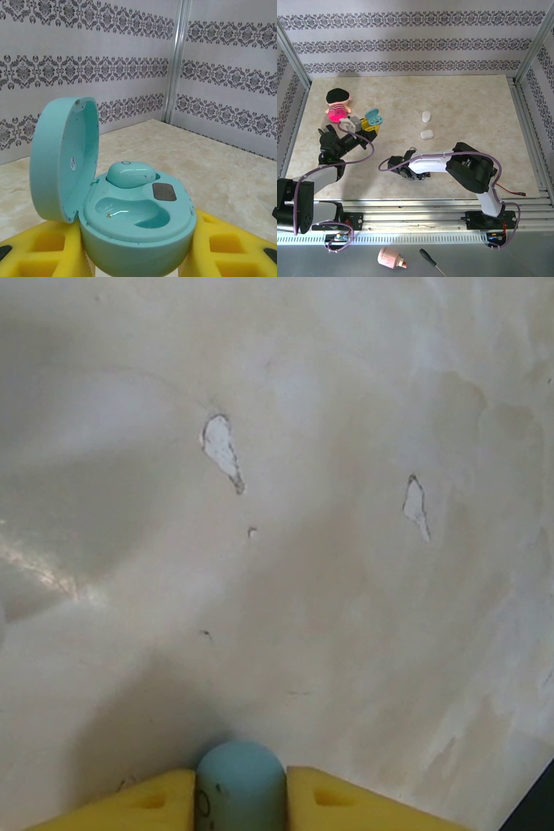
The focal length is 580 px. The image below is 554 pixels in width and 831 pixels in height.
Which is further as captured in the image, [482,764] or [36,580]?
[482,764]

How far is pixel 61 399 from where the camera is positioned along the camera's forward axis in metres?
0.065

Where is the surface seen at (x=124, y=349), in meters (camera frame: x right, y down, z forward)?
(-0.018, -0.024, 0.069)

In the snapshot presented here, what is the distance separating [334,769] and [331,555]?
4.8cm

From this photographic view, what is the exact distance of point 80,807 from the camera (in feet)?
0.254

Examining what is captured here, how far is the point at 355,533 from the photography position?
108 mm

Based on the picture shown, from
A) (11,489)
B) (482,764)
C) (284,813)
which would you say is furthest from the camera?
(482,764)

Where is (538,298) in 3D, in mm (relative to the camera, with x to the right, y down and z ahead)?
(59, -58, 137)

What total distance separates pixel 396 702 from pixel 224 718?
0.052 metres

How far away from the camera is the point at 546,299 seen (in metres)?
0.140

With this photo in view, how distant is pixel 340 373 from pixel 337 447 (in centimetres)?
1.2

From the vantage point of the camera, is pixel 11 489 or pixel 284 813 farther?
pixel 284 813

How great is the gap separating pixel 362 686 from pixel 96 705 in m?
0.062

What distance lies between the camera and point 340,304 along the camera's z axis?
93 mm

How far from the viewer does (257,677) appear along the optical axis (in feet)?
0.321

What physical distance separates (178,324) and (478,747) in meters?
0.148

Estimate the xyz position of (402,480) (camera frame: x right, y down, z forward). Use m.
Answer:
(0.024, -0.014, 0.115)

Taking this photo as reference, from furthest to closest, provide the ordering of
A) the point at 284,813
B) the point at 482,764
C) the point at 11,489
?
the point at 482,764
the point at 284,813
the point at 11,489

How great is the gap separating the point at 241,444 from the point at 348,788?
0.170 ft

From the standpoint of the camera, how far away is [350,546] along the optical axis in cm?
10.8

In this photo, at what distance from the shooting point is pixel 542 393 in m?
0.149

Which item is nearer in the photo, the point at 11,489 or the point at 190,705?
the point at 11,489

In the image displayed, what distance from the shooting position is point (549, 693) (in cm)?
20.3
